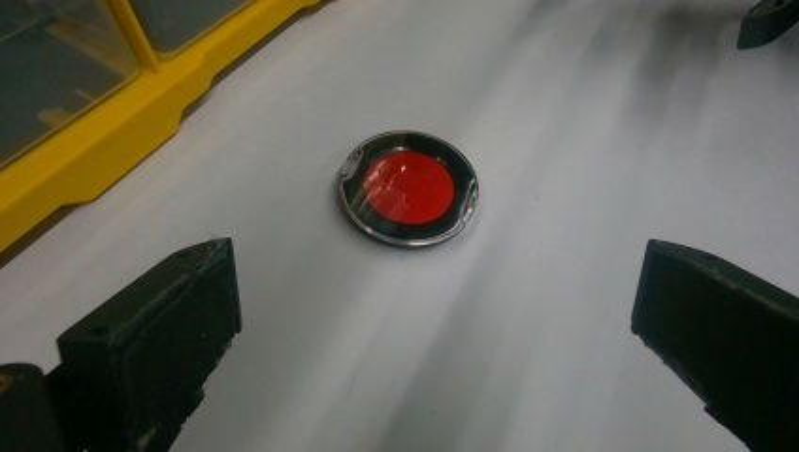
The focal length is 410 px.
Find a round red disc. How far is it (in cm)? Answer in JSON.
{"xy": [409, 187], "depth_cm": 18.7}
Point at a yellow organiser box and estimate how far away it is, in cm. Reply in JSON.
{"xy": [110, 63], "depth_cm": 16.8}
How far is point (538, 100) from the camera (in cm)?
23.8
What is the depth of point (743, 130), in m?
0.237
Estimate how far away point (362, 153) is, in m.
0.192
